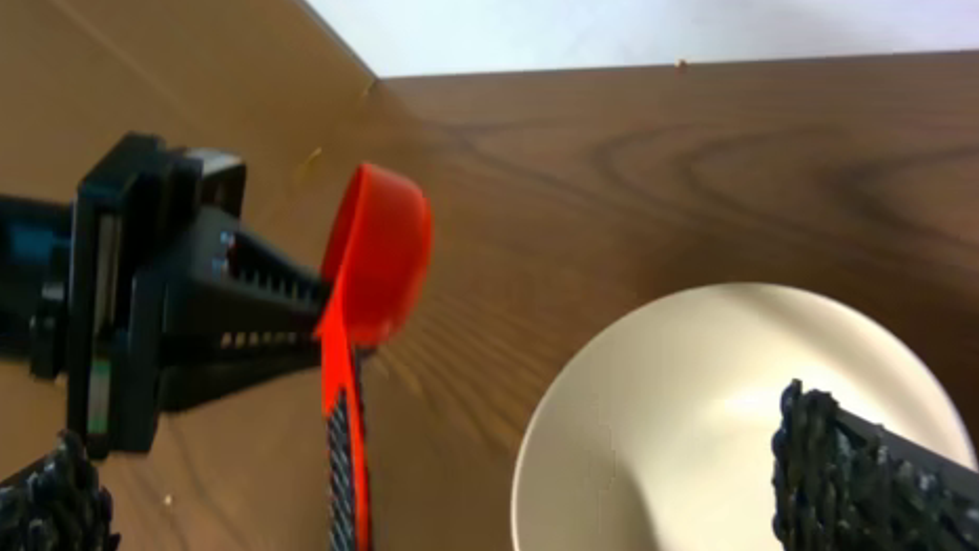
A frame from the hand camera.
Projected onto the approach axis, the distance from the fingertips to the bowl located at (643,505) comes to 170 millimetres.
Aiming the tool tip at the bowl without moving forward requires 107 millimetres to the right and 179 millimetres down.
